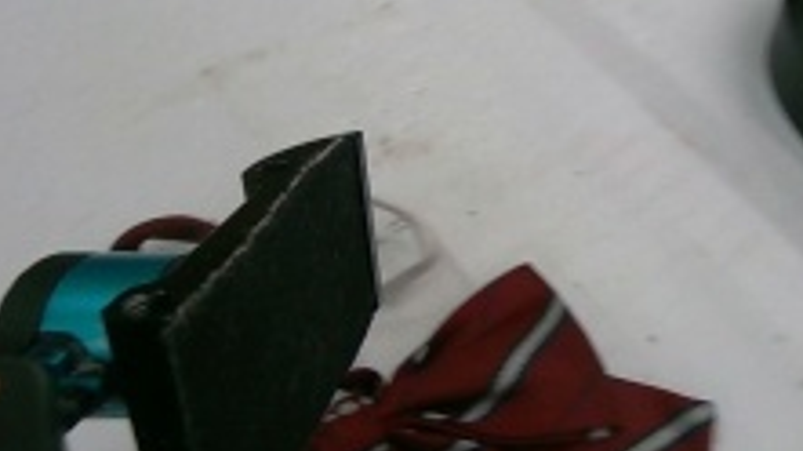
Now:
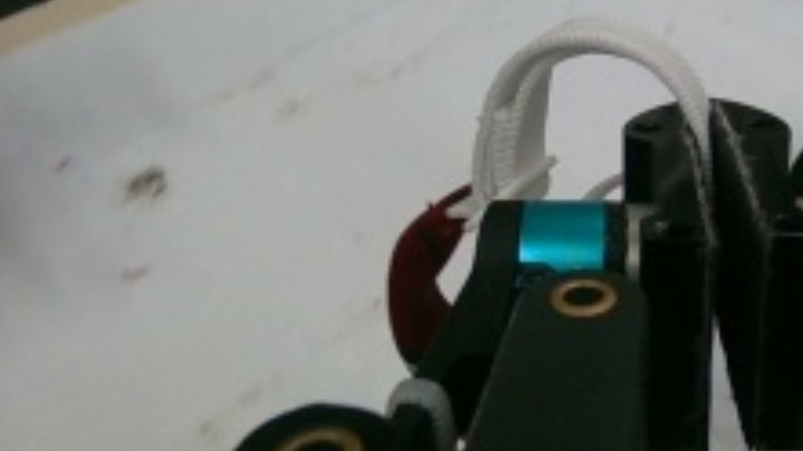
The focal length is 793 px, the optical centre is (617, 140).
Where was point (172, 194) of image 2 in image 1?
out of view
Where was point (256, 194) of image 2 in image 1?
out of view
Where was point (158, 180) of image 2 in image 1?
out of view
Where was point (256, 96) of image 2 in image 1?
out of view
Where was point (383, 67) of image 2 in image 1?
out of view
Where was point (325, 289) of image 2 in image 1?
out of view
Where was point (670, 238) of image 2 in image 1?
on the gripper
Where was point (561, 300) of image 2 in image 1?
on the gripper
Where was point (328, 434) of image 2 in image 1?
on the gripper
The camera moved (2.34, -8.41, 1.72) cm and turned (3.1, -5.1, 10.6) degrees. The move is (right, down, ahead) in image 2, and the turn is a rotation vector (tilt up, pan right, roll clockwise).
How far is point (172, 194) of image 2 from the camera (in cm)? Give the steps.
In image 1: out of view, so can't triangulate
Depth by eye ≈ 36.1 cm
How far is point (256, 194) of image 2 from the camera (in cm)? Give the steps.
In image 1: out of view, so can't triangulate
Depth by eye ≈ 35.6 cm
